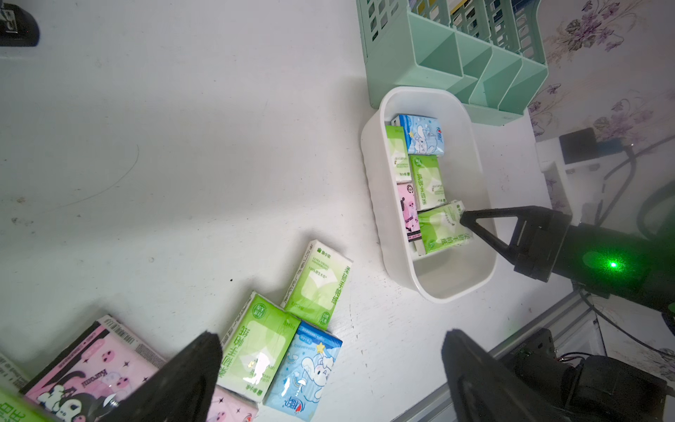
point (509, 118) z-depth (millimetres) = 452
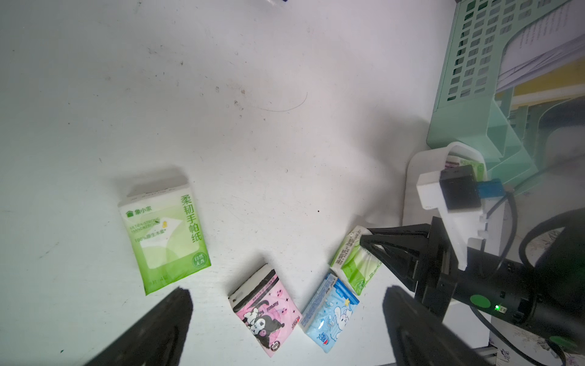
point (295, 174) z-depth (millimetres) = 261
